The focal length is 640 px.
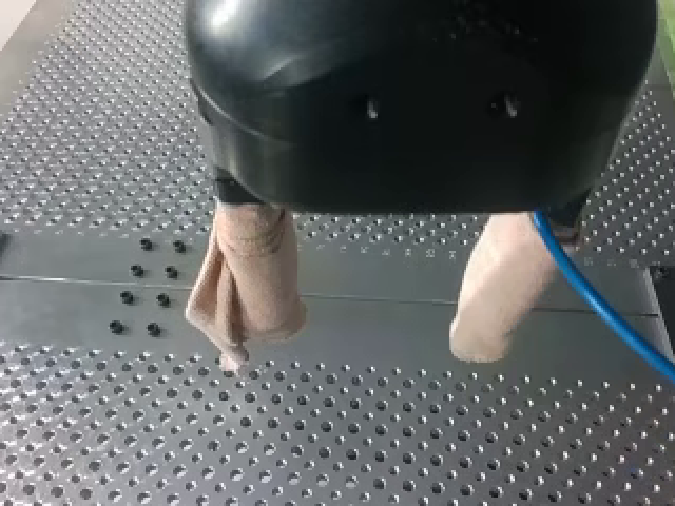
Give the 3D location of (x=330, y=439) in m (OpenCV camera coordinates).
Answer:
(-0.005, 0.136, 0.461)

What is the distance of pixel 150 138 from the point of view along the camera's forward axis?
2.236ft

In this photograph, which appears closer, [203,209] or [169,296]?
[169,296]

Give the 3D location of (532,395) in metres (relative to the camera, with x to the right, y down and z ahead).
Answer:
(0.149, 0.109, 0.484)

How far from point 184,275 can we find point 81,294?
8.6 cm

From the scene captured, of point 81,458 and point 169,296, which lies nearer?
point 81,458

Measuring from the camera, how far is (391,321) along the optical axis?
528 mm

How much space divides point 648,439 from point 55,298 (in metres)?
0.481

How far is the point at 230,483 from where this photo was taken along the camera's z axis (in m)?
0.440

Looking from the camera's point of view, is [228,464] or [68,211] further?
[68,211]

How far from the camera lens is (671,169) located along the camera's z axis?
25.41 inches

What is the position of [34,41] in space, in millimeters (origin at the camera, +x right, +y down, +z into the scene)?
(-369, -258, 799)

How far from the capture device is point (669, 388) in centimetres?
48.6

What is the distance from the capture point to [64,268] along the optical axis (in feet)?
1.857

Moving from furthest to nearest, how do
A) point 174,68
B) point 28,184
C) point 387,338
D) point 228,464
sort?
point 174,68, point 28,184, point 387,338, point 228,464

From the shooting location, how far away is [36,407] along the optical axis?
480 millimetres

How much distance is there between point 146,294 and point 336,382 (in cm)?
18.2

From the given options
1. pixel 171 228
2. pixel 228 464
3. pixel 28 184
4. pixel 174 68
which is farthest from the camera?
pixel 174 68

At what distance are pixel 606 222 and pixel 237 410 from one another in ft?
1.240

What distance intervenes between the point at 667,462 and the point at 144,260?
446 mm

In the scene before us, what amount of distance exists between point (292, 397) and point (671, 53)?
63.5cm

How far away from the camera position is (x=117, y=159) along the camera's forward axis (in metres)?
0.660

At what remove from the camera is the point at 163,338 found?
1.700ft
